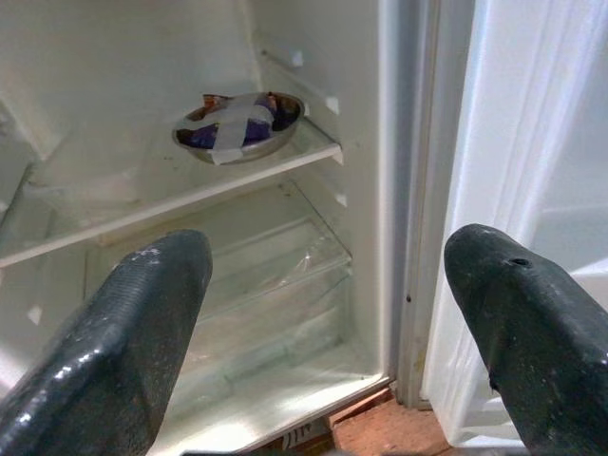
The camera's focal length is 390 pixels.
**Question:** Find the real distance, not the image one, between the surface at 46,147 and the surface at 186,339.
1: 599 mm
2: 273 mm
**Answer:** 1: 599 mm

**Question:** How do the surface at 144,331 and the surface at 186,339 compare, which is closer to the camera?
1: the surface at 186,339
2: the surface at 144,331
**Answer:** 2: the surface at 144,331

**Question:** Camera-to-surface at 519,306 range?
1: 118 mm
2: 196 mm
3: 71 mm
4: 43 mm
**Answer:** 3: 71 mm

